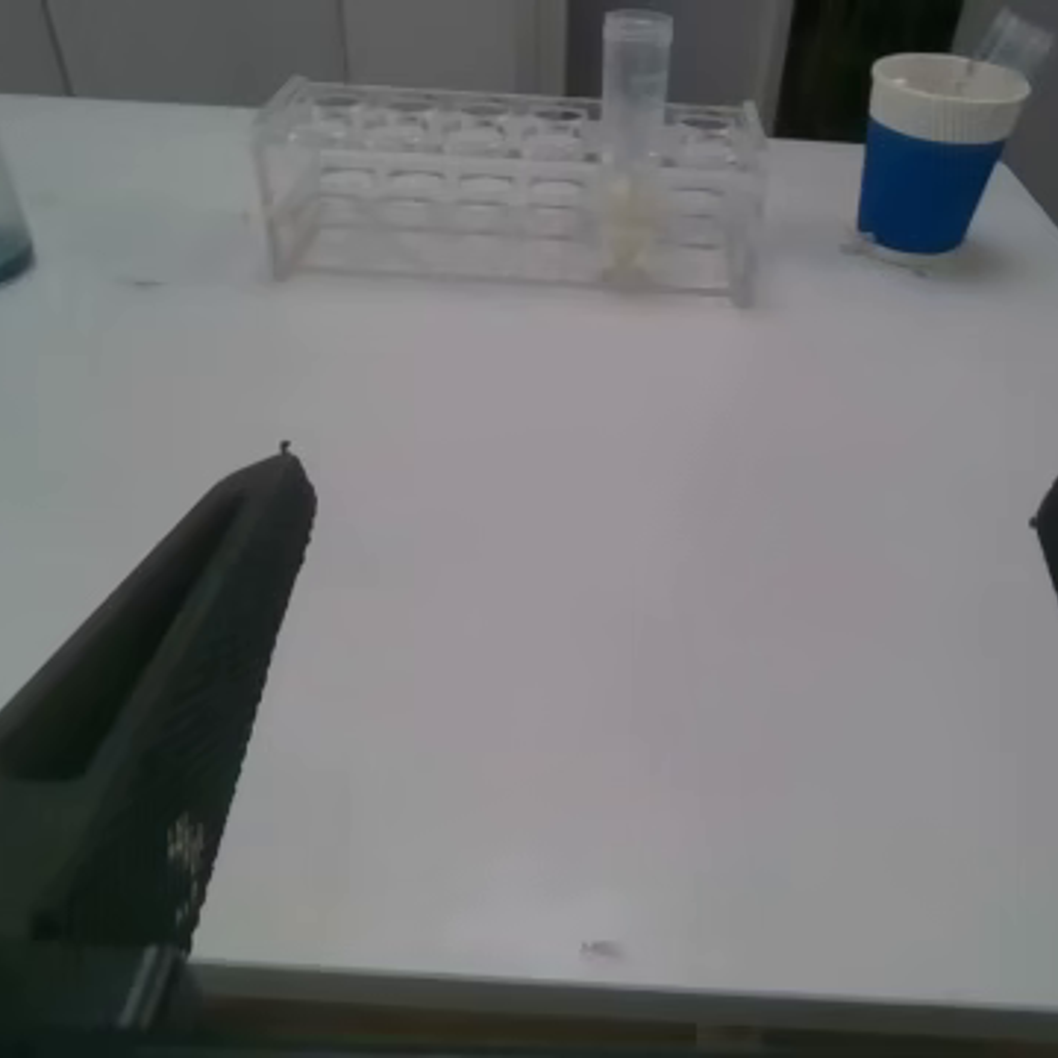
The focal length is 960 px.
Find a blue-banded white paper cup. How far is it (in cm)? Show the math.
Position in the image: (944, 98)
Edges: (931, 255), (953, 56)
Size in pixels = √((953 - 931)² + (255 - 56)²) = 200 px
True size ≈ 10.2 cm
Distance = focal length · true size / size in pixels = 960 · 10.2 / 200 = 49.0 cm
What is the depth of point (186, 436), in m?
0.375
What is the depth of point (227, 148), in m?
0.594
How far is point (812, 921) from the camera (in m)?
0.234
